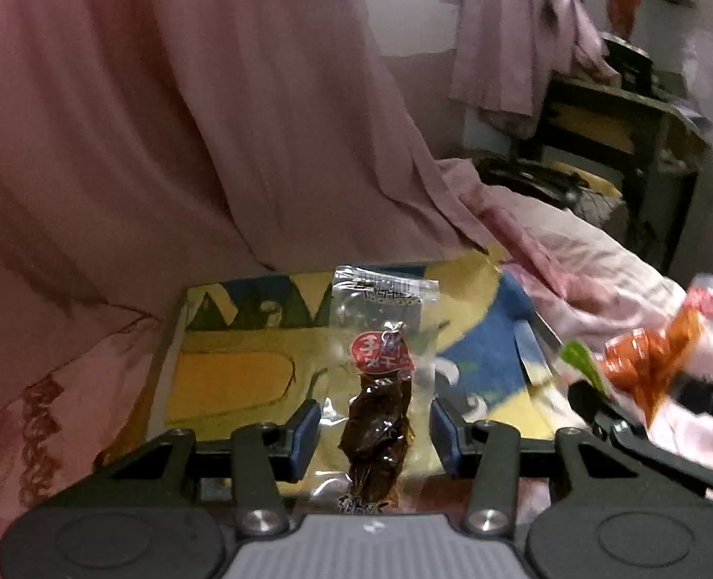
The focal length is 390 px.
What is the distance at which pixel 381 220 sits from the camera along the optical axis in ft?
1.822

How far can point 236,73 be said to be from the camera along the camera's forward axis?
41.3 centimetres

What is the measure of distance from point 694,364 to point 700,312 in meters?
0.027

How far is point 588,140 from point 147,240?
0.874 meters

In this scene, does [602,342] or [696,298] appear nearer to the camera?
[696,298]

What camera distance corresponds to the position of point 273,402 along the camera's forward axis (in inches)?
12.13

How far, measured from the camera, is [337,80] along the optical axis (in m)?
0.461

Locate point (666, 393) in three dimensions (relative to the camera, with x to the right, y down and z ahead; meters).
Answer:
(0.162, 0.052, 0.149)

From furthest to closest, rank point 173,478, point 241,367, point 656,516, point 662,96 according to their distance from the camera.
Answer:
point 662,96 > point 241,367 > point 173,478 > point 656,516

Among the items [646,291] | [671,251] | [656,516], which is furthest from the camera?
[671,251]

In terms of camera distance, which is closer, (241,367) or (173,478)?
(173,478)

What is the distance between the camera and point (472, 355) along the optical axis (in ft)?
1.144

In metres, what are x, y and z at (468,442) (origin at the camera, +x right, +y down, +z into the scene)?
(0.030, 0.041, 0.094)

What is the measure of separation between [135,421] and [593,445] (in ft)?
0.886

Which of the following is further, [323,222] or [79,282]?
[323,222]

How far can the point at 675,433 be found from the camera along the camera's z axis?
259mm

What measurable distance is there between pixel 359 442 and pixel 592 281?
37.1 centimetres

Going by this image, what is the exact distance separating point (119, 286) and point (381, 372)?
1.298 ft

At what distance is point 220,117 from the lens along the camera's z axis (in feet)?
1.355

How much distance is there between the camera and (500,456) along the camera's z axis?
78 millimetres

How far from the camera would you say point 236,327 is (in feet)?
1.270

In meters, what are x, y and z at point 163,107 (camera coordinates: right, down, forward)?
(-0.235, -0.223, 0.389)

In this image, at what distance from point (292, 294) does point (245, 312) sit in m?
0.055
